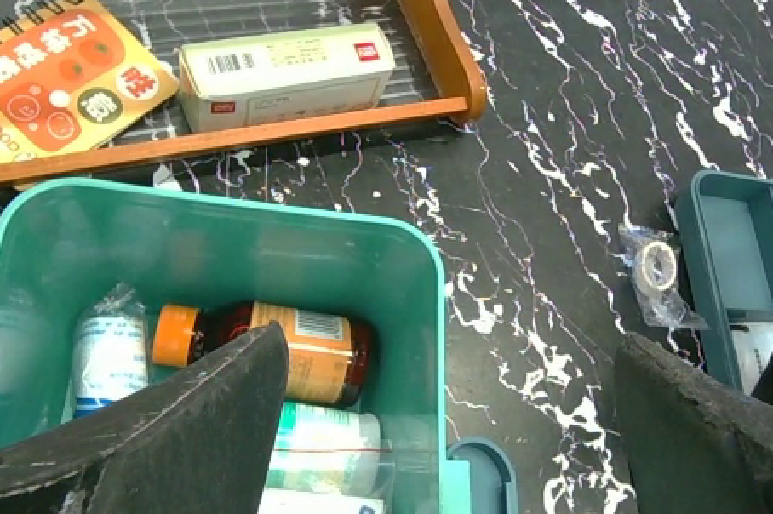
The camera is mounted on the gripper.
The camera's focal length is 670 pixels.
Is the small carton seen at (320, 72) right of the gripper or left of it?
left
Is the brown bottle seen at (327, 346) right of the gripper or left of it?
left
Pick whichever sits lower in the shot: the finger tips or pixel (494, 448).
pixel (494, 448)
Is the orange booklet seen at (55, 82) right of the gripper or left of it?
left
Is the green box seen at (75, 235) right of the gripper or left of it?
left
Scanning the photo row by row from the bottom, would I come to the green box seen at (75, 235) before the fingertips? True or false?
false
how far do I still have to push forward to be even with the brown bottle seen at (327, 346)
around 3.5 inches
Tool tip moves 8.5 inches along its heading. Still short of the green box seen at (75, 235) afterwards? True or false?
false
